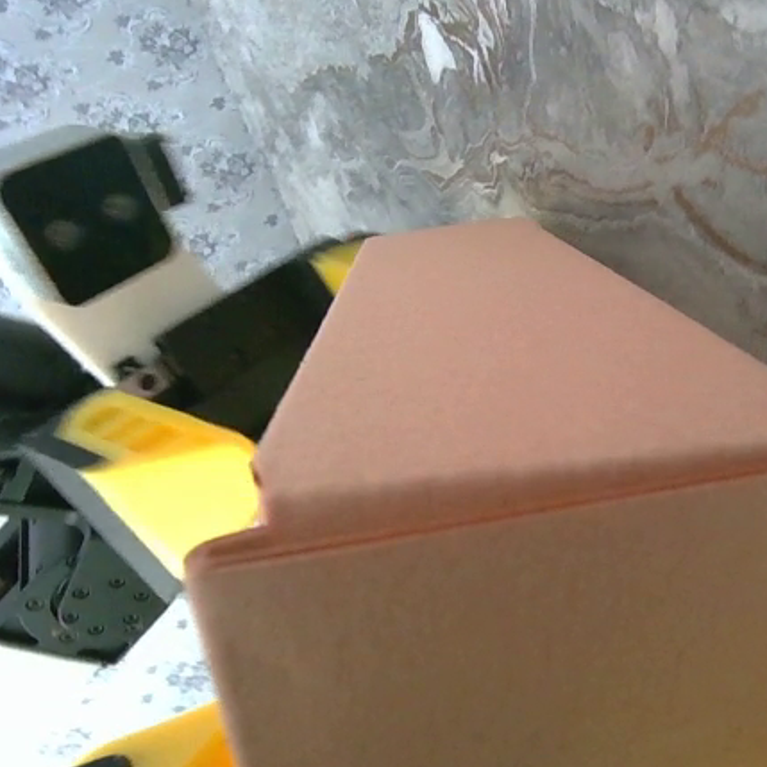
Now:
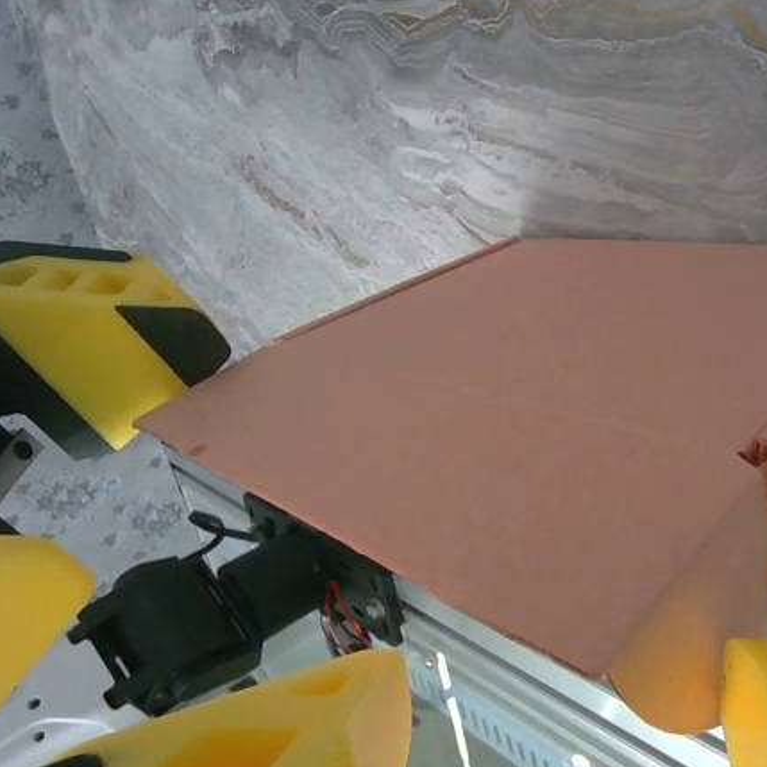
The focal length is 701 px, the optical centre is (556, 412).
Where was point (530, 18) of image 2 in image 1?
[513, 185]
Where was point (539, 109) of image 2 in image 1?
hidden
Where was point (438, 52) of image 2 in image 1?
[464, 210]
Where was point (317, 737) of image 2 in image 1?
on the gripper
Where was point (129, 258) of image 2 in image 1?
moved
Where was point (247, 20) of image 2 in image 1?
[353, 166]
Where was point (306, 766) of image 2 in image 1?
on the gripper
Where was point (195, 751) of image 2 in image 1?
on the gripper
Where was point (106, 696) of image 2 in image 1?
hidden
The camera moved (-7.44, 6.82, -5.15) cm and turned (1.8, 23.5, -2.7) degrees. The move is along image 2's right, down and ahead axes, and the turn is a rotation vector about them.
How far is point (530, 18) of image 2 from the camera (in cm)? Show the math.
Same point in image 1: (513, 185)
Lens distortion: small
Corrected for the turn = (513, 185) rotated by (-1.8, -23.5, 2.7) degrees = (213, 175)
Parallax in x = 213 - 530 = -317 px
Pixels from centre = 213 - 556 = -343 px
Depth = (focal length * move right - pixels from centre * move ahead) / parallax = (701 * (-7.44) - (-343) * (-5.15)) / (-317) = (-5215.44 - 1766.45) / (-317) = -6981.89 / (-317) = 22.0 cm
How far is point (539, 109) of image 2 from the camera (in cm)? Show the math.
Same point in image 1: hidden, so can't triangulate
Depth: about 23.3 cm
